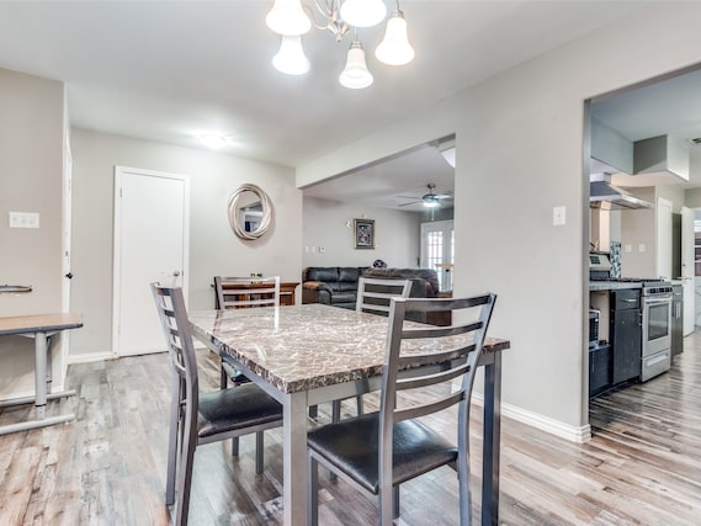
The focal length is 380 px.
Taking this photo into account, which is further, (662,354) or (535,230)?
(662,354)

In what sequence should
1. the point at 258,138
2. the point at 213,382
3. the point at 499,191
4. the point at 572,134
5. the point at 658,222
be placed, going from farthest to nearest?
1. the point at 658,222
2. the point at 258,138
3. the point at 213,382
4. the point at 499,191
5. the point at 572,134

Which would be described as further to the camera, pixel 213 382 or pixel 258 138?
pixel 258 138

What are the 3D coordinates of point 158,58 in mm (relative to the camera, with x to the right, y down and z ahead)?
(-1255, -1339, 2543)

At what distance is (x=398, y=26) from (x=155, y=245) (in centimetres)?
369

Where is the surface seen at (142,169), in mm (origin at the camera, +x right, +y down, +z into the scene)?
(-2255, -1017, 4223)

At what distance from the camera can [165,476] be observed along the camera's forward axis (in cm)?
183

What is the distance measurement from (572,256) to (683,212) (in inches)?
191

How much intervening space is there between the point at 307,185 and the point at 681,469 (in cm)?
447

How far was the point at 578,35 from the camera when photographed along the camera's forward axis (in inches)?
84.2

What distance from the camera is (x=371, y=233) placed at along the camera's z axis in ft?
28.6

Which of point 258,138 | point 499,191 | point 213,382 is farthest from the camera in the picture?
point 258,138

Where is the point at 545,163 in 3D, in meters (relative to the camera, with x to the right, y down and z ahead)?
(1.22, -0.63, 2.34)

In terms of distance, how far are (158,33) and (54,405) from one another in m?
2.57

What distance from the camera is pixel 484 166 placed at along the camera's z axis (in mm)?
2717

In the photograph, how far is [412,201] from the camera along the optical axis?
7979mm

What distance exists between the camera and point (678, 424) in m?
2.35

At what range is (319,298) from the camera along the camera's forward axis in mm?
6764

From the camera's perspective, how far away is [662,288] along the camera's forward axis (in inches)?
132

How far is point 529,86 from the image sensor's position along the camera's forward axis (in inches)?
95.6

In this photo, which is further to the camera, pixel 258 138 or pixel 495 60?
pixel 258 138

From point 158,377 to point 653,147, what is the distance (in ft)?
17.2

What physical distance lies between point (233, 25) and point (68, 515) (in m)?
2.44
